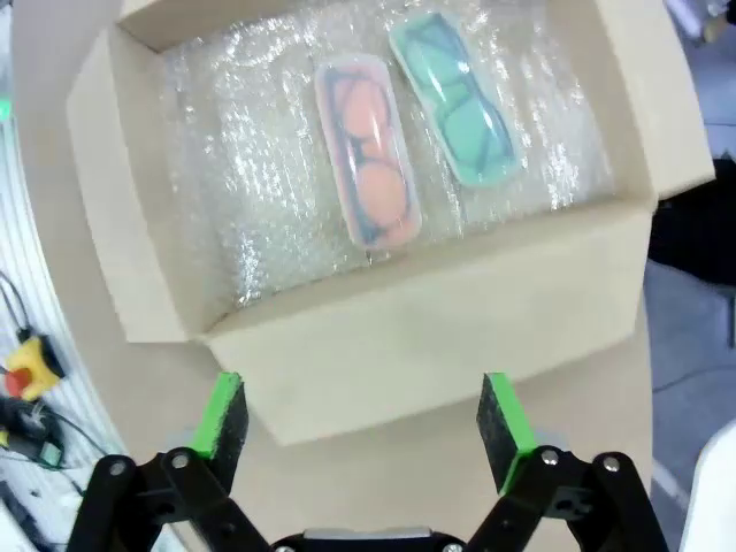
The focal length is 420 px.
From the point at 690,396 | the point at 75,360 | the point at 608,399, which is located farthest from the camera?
the point at 690,396

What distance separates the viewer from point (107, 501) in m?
0.072

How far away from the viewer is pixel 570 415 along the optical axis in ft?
1.301

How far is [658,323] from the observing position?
129.6 centimetres

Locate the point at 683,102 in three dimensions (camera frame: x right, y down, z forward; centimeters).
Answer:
(28.2, -16.3, 27.0)

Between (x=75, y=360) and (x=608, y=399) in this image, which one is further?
(x=75, y=360)

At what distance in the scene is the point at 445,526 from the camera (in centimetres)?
41.8

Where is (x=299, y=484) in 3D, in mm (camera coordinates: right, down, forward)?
(-73, 212, 403)

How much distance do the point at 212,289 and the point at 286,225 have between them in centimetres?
8.2

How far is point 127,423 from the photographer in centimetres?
39.1

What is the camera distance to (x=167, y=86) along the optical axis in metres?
0.297

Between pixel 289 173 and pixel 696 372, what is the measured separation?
5.981ft

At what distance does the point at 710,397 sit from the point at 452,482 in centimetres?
176.6

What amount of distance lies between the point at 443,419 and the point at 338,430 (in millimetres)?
114

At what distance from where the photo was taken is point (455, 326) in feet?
0.958

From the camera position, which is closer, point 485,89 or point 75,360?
point 485,89

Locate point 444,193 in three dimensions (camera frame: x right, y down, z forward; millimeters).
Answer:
(64, -77, 343)

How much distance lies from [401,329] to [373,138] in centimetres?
15.9

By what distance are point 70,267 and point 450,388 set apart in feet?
1.295

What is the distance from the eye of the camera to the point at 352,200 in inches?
13.39

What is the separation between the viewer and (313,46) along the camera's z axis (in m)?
0.316

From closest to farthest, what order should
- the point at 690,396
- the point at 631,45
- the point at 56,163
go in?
the point at 631,45 < the point at 56,163 < the point at 690,396

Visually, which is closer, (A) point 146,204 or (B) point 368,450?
(A) point 146,204
